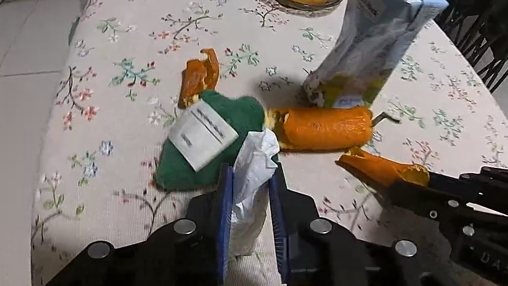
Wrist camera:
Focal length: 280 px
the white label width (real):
3.0 centimetres
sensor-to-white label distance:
15.0 centimetres
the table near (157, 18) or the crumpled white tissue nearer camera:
the crumpled white tissue
